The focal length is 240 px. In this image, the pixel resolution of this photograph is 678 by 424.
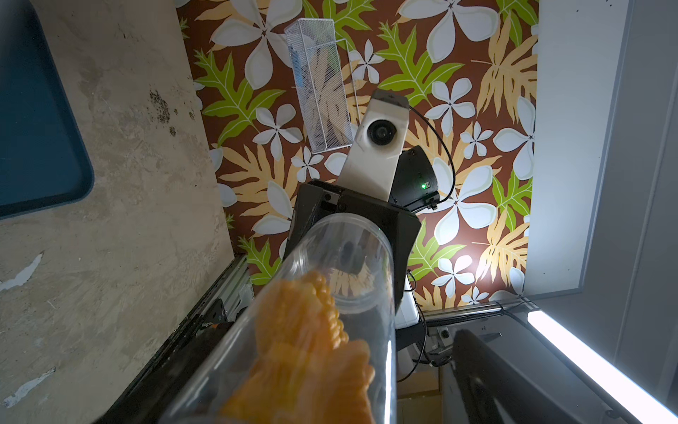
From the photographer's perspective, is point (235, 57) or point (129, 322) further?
point (235, 57)

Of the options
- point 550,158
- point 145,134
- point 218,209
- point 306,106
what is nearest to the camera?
point 145,134

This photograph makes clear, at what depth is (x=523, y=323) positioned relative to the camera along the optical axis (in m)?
0.75

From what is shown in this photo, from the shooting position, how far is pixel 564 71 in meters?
0.69

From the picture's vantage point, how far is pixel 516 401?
2.47 inches

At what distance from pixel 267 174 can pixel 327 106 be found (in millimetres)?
259

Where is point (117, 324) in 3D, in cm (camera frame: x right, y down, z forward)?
(-29.8, 14.6, 32.1)

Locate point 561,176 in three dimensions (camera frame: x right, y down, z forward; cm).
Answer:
(72.4, -10.1, 76.2)

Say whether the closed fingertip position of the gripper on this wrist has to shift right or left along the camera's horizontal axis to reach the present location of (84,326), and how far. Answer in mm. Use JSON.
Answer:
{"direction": "left", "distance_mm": 300}

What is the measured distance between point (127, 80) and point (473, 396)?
21.96 inches

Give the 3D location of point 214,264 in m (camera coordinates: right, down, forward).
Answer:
(-0.304, 0.126, 0.587)

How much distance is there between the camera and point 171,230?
0.45m

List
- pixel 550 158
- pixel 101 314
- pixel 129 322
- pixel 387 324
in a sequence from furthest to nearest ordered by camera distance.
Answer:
pixel 550 158 → pixel 129 322 → pixel 101 314 → pixel 387 324

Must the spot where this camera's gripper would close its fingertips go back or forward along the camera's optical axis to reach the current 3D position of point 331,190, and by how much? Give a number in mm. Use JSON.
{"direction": "forward", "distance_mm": 118}

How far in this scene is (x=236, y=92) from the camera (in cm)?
66.7

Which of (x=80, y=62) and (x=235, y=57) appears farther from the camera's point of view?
(x=235, y=57)

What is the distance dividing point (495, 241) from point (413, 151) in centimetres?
67.8

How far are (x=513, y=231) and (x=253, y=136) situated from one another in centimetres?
86.9

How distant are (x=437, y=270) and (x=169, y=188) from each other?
0.78 meters

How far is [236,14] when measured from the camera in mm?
625

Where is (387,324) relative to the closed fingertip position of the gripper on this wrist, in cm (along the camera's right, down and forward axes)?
(2.0, -0.7, 0.1)

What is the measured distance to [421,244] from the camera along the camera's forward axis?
2.541ft

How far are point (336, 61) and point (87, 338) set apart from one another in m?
0.71

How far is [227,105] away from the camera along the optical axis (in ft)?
2.21

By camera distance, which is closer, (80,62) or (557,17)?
(80,62)

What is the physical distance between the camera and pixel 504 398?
0.219 ft

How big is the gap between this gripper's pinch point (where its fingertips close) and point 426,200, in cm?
22.1
